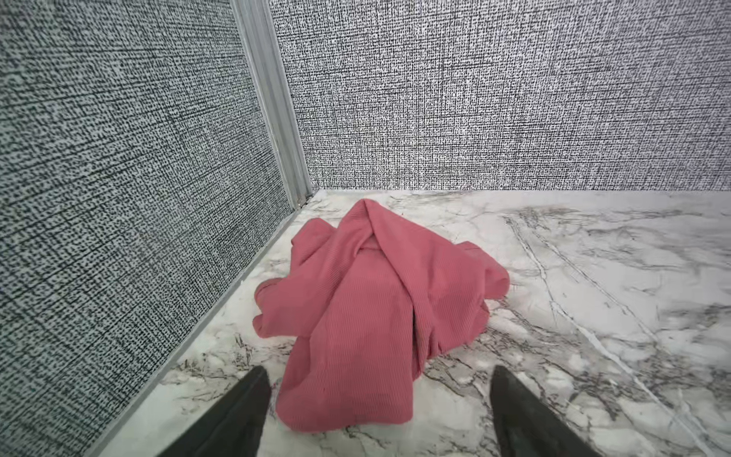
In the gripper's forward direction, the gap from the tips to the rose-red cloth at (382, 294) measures 3.8 in.
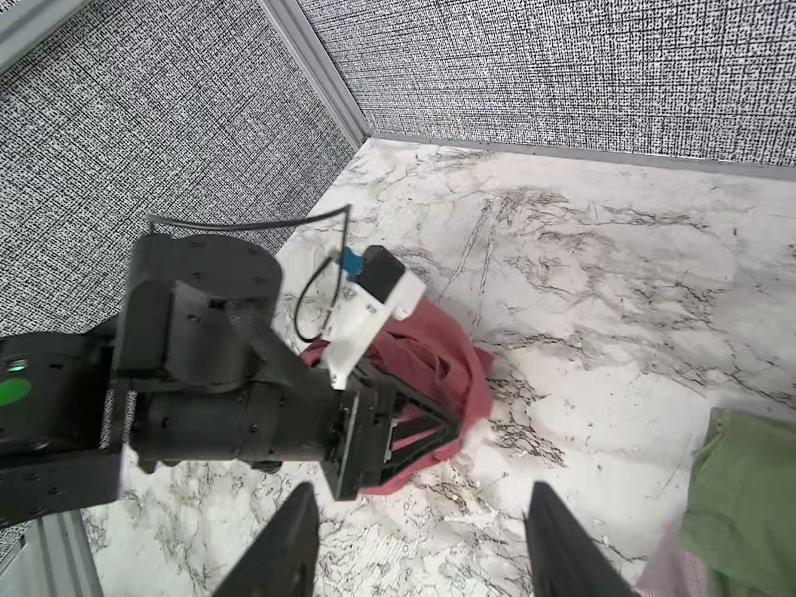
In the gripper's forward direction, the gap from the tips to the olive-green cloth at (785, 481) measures 3.4 in.
